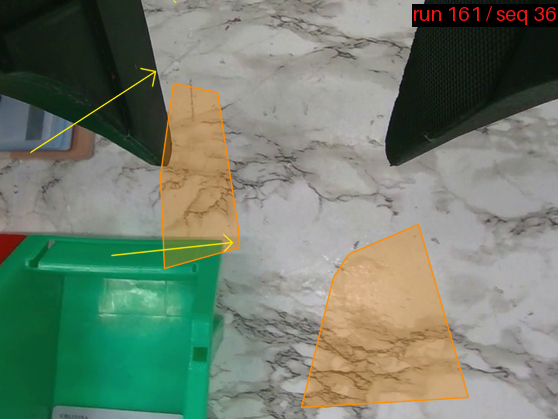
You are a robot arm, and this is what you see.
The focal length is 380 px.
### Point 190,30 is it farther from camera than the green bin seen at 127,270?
yes

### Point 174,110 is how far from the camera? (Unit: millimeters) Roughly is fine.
approx. 270 mm

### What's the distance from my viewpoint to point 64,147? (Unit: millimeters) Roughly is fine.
approx. 257 mm

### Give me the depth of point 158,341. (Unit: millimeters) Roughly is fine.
approx. 247 mm

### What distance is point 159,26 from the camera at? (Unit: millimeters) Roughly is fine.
approx. 278 mm

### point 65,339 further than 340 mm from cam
no

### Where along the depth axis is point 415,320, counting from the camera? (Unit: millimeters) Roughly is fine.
approx. 260 mm

